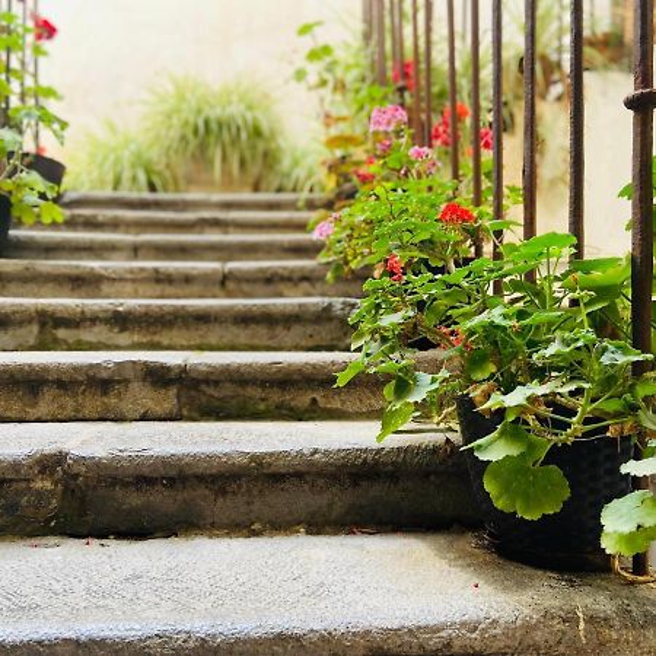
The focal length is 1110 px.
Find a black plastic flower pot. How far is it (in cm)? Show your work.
Position in the image: (575, 513)
Edge pixels: (462, 440), (610, 560)
Apparent size = sqrt((610 - 462)^2 + (560 - 440)^2) = 191 px
Actual size: about 29.4 cm
Depth = focal length * actual size / apparent size = 1110 * 29.4 / 191 = 170.9 cm
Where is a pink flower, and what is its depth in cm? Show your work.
Position in the image: (388, 118)
Edge pixels: (369, 124), (407, 114)
Apparent size = sqrt((407 - 369)^2 + (124 - 114)^2) = 39 px
Actual size: about 9.2 cm
Depth = focal length * actual size / apparent size = 1110 * 9.2 / 39 = 261.8 cm
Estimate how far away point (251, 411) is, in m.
2.11
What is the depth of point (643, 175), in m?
1.74
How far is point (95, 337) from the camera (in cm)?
235.6
